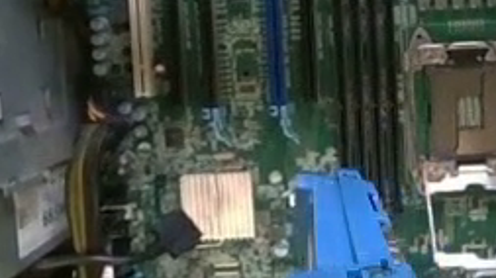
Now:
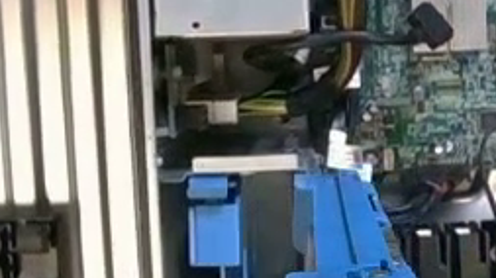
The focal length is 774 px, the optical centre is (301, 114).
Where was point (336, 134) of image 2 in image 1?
out of view
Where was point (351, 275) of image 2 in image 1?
on the gripper
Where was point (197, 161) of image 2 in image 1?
out of view
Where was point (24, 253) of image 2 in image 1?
out of view
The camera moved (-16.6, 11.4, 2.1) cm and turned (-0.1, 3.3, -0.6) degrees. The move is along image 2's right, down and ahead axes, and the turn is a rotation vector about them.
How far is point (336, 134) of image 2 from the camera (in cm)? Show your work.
Match in image 1: out of view, so can't triangulate
Depth ≈ 41.2 cm
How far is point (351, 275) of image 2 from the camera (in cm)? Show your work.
Match in image 1: it moves with the camera, so can't triangulate
Depth ≈ 14.6 cm
